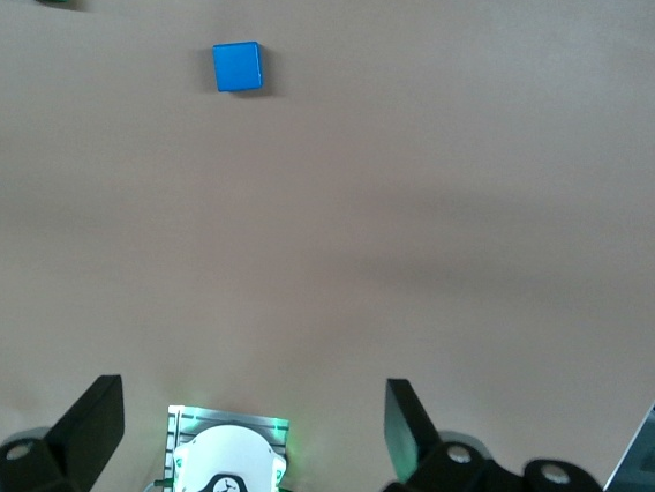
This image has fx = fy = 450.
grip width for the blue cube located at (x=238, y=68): 5.2 centimetres
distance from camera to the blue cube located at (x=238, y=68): 48.6 centimetres
